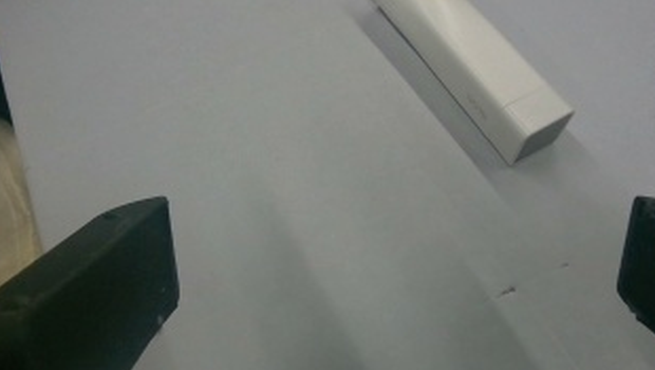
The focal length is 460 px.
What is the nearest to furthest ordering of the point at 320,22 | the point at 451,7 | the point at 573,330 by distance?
the point at 573,330, the point at 451,7, the point at 320,22

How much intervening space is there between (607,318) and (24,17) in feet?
0.835

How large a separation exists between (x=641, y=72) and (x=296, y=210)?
13.1cm

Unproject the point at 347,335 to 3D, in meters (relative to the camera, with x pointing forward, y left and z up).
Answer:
(0.131, -0.006, -0.043)

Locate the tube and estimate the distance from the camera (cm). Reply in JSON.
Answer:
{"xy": [465, 49], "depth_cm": 14.4}

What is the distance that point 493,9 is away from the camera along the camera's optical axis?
7.02 inches

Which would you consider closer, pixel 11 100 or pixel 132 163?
pixel 132 163

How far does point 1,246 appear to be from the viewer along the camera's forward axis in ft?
0.726

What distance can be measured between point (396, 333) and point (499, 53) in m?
0.091

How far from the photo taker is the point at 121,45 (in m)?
0.195

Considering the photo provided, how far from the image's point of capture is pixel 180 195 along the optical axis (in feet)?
0.519

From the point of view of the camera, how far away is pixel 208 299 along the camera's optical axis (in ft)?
0.462

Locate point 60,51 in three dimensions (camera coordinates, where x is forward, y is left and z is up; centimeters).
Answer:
(19.8, 11.1, 5.6)

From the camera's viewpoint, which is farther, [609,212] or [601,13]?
[601,13]

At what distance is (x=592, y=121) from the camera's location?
0.150 m

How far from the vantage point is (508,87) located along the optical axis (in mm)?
136

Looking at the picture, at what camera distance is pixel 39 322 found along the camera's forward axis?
0.190 feet

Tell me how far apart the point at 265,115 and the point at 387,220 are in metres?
0.061
